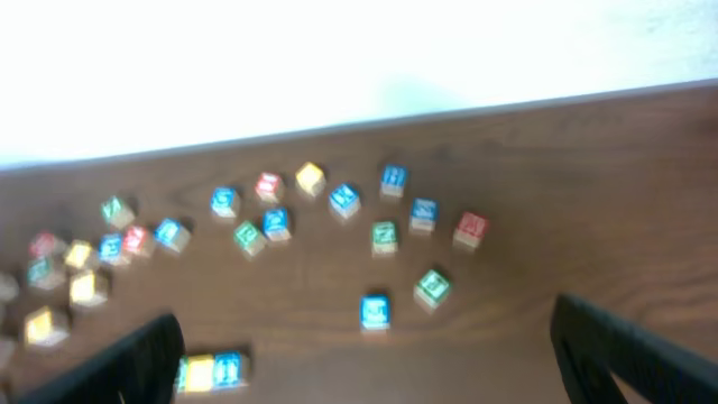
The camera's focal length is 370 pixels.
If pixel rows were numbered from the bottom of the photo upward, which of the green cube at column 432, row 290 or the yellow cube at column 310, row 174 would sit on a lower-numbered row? the green cube
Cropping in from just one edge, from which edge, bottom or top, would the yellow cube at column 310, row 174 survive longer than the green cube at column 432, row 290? bottom
